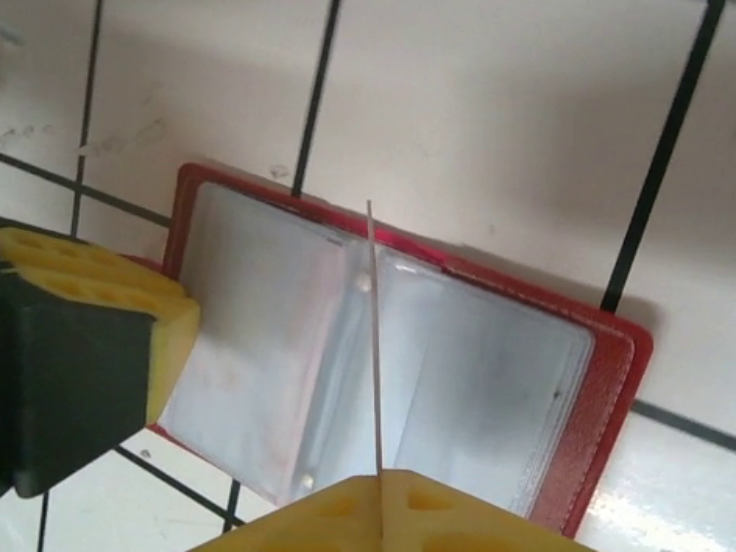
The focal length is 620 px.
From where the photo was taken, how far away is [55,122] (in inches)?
9.62

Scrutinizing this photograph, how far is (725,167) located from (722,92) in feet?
0.056

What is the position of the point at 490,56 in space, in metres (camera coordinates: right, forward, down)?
(0.033, 0.164, -0.058)

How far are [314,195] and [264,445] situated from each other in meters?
0.085

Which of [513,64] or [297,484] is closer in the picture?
[513,64]

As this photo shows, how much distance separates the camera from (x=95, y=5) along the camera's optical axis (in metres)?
0.226

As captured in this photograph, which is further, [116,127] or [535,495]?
[116,127]

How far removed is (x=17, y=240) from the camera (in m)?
0.178

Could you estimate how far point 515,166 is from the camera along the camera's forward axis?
16.5cm

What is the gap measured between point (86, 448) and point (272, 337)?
6.3 cm

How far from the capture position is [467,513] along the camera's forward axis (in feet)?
0.246

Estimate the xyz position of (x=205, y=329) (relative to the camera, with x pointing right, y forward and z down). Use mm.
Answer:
(-56, 213, 19)

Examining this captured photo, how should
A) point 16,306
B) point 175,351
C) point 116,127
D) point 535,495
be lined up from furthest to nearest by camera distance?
point 116,127, point 175,351, point 535,495, point 16,306

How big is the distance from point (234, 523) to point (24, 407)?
10.5cm

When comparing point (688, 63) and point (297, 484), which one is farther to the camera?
point (297, 484)

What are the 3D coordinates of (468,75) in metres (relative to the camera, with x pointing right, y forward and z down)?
(0.027, 0.168, -0.054)

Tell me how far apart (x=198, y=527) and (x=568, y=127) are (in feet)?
0.647

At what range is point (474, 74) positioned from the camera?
16.7cm

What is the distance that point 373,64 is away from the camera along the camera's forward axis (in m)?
0.180

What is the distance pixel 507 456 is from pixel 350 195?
88 mm

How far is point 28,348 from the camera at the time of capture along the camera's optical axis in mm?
146

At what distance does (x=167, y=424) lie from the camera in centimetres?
22.9

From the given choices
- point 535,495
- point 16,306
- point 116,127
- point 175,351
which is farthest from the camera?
point 116,127
